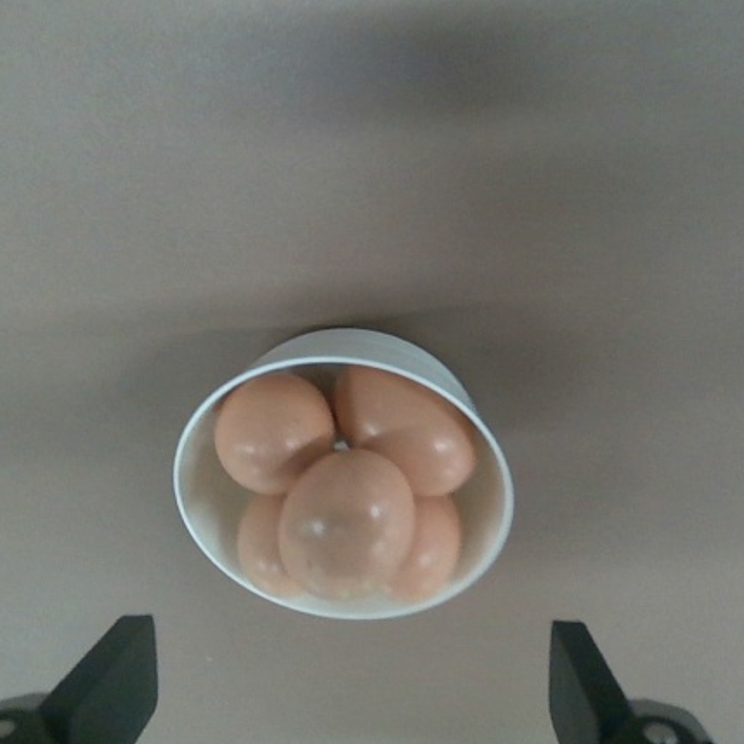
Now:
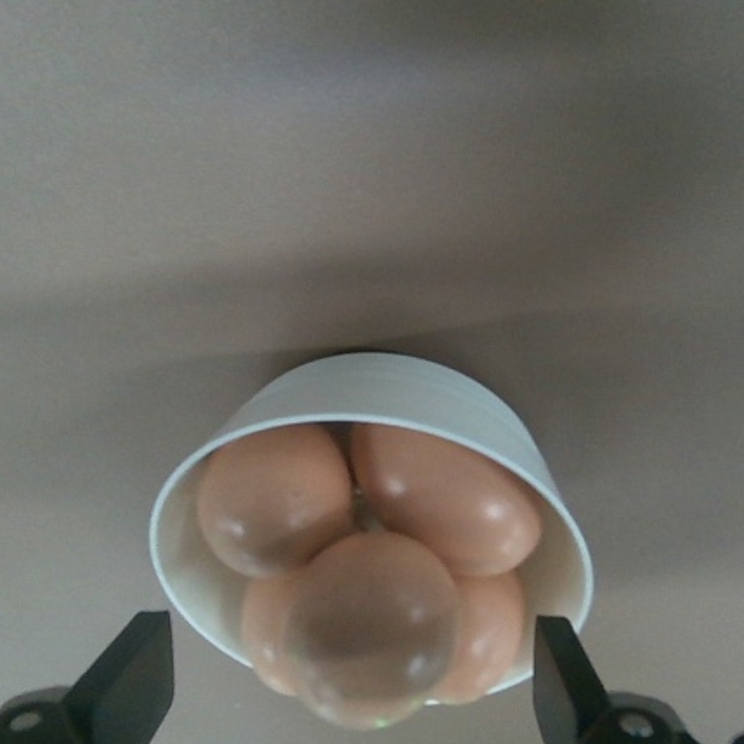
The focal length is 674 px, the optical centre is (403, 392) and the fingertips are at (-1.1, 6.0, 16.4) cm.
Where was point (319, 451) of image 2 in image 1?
[311, 394]
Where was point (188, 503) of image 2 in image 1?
[202, 442]
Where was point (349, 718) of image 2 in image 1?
[328, 589]
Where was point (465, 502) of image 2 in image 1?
[421, 433]
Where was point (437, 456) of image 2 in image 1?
[402, 398]
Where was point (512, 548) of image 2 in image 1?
[453, 474]
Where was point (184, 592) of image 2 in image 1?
[196, 521]
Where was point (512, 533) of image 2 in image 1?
[454, 463]
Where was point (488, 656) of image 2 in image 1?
[431, 567]
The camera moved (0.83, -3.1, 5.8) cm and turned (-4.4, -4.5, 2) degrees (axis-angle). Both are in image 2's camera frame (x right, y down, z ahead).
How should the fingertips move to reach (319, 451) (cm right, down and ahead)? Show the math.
In image 1: (311, 394)
Lens distortion: small
Corrected for the turn = (311, 394) rotated by (4.4, 4.5, -2) degrees = (364, 345)
Disparity in y = 345 - 451 = -106 px
Pixels from centre = 345 - 392 = -47 px
Depth = (focal length × move down - pixels from centre × move ahead) / disparity = (674 × (-3.1) - (-47) × 5.8) / (-106) = (-2089.4 - (-272.6)) / (-106) = -1816.8 / (-106) = 17.1 cm
Right of the camera = (x - centre x) × depth / focal length = (319 - 403) × 17.1 / 674 = -2.1 cm
Down from the camera = (y - centre y) × depth / focal length = (451 - 392) × 17.1 / 674 = 1.5 cm
Offset = (right, down, depth) - fingertips = (-2.1, 1.5, 17.1) - (-1.1, 6.0, 16.4) = (-1.0, -4.5, 0.7) cm
Between the fingers? no
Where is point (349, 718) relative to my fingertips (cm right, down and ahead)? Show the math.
In image 1: (328, 589)
Lens distortion: small
Corrected for the turn = (328, 589) rotated by (4.4, 4.5, -2) degrees = (388, 535)
Disparity in y = 535 - 718 = -183 px
Pixels from centre = 535 - 392 = 143 px
Depth = (focal length × move down - pixels from centre × move ahead) / disparity = (674 × (-3.1) - 143 × 5.8) / (-183) = (-2089.4 - 829.4) / (-183) = -2918.8 / (-183) = 15.9 cm
Right of the camera = (x - centre x) × depth / focal length = (349 - 403) × 15.9 / 674 = -1.3 cm
Down from the camera = (y - centre y) × depth / focal length = (718 - 392) × 15.9 / 674 = 7.7 cm
Offset = (right, down, depth) - fingertips = (-1.3, 7.7, 15.9) - (-1.1, 6.0, 16.4) = (-0.2, 1.7, -0.5) cm
Between the fingers? maybe
